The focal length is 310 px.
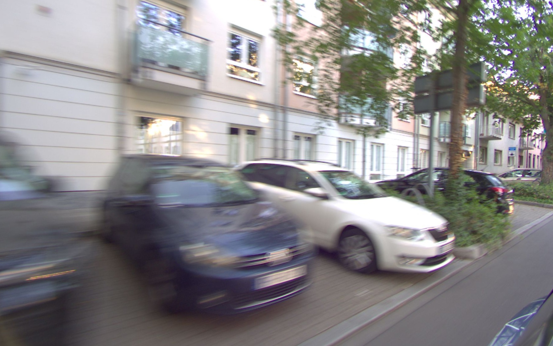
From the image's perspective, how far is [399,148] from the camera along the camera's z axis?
57.6 feet

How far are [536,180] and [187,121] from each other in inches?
687

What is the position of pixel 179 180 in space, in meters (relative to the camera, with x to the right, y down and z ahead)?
(-1.73, 0.13, 5.49)

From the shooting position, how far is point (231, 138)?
403 inches

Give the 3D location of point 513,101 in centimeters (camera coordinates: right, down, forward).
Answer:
(1148, -334, 1555)

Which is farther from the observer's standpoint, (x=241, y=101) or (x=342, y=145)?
(x=342, y=145)

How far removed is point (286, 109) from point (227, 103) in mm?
2485

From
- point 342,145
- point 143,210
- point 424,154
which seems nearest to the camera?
point 143,210

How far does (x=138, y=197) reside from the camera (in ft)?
12.5

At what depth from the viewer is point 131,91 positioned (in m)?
7.84

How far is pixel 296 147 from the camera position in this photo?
40.6 ft

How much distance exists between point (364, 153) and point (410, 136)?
497 cm

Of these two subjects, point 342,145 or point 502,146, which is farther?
point 502,146

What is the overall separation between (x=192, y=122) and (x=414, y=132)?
1452 cm

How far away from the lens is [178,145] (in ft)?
29.4

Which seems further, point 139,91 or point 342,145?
point 342,145

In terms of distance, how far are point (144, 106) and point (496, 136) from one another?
31.0 meters

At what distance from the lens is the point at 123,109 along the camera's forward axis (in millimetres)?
7575

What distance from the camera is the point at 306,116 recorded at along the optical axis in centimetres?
1231

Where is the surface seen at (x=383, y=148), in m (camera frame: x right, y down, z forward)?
(5.68, -1.27, 16.80)

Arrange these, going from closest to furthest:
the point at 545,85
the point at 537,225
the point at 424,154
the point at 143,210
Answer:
the point at 143,210, the point at 537,225, the point at 545,85, the point at 424,154

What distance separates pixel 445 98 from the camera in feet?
28.3

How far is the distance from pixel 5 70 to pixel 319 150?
1007 centimetres
